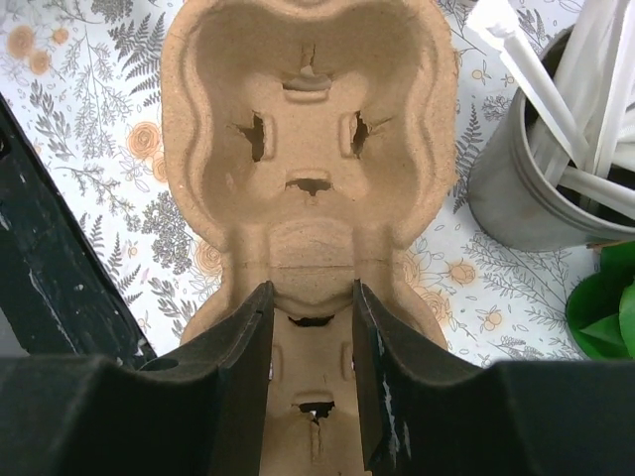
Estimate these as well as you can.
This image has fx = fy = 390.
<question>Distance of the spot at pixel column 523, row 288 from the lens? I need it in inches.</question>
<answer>12.5 inches</answer>
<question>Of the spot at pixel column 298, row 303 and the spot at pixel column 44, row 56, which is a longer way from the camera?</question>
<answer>the spot at pixel column 44, row 56</answer>
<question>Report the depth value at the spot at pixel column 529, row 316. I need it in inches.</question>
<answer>12.4 inches</answer>
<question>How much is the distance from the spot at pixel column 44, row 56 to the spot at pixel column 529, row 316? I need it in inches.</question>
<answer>22.6 inches</answer>
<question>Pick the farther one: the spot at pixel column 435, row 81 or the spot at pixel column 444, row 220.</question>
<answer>the spot at pixel column 444, row 220</answer>
